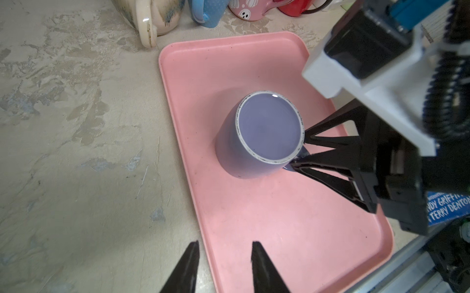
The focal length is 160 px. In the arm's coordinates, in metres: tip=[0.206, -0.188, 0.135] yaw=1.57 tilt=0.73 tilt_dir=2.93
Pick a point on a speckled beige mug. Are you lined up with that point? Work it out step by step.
Speckled beige mug: pixel (150, 14)
Where the gripper would land if lowered vertically: (205, 208)
Gap right in the picture ≈ -0.073 m
Gap up in the picture ≈ 0.207 m
Picture right, in the arm's axes = (cos(yaw), sin(yaw)) = (cos(1.57), sin(1.57)) = (0.001, 1.000)
Picture up, in the arm's axes = (-sin(yaw), cos(yaw)) = (-1.000, 0.001)
Move = gap right · picture right + gap up · picture up = -0.073 · (0.001, 1.000) + 0.207 · (-1.000, 0.001) = (-0.207, -0.073) m
Target = tip + move = (0.206, -0.188) + (-0.207, -0.073) = (-0.001, -0.261) m
Length of the move = √((-0.207)² + (-0.073)²) = 0.219 m
Lined up (within 0.02 m)? 0.219 ≥ 0.02, so no
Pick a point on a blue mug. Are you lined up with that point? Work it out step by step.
Blue mug: pixel (208, 10)
Where the gripper would land if lowered vertically: (205, 208)
Gap right in the picture ≈ -0.004 m
Gap up in the picture ≈ 0.273 m
Picture right, in the arm's axes = (cos(yaw), sin(yaw)) = (cos(1.57), sin(1.57)) = (0.001, 1.000)
Picture up, in the arm's axes = (-sin(yaw), cos(yaw)) = (-1.000, 0.001)
Move = gap right · picture right + gap up · picture up = -0.004 · (0.001, 1.000) + 0.273 · (-1.000, 0.001) = (-0.273, -0.004) m
Target = tip + move = (0.206, -0.188) + (-0.273, -0.004) = (-0.067, -0.192) m
Length of the move = √((-0.273)² + (-0.004)²) = 0.273 m
Lined up (within 0.02 m)? 0.273 ≥ 0.02, so no
